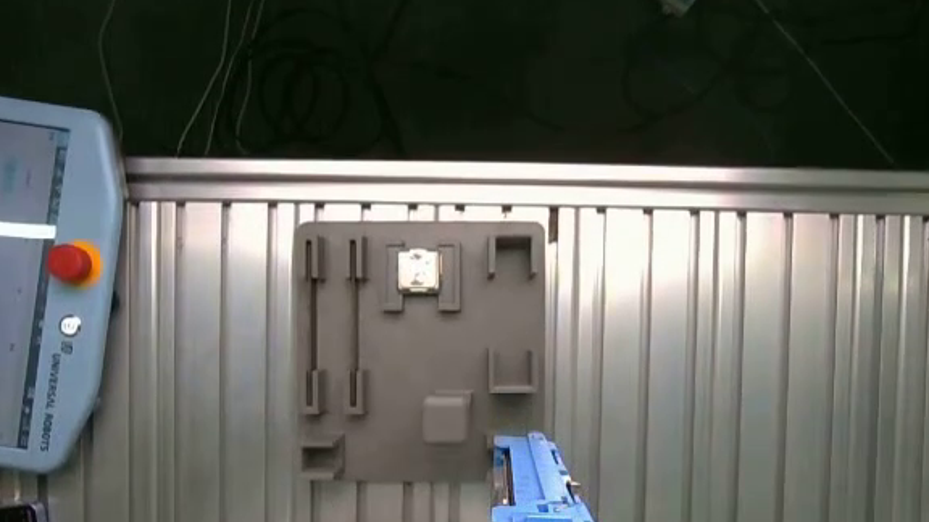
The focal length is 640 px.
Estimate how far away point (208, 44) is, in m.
1.374
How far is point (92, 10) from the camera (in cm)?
138.4
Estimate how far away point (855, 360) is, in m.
0.543
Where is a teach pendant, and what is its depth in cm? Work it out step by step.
Position in the image: (20, 277)
Endpoints: (48, 105), (48, 472)
Apparent size = 472 - 105 = 367 px
Actual size ≈ 29.6 cm
Distance = focal length · actual size / apparent size = 640 · 29.6 / 367 = 51.6 cm
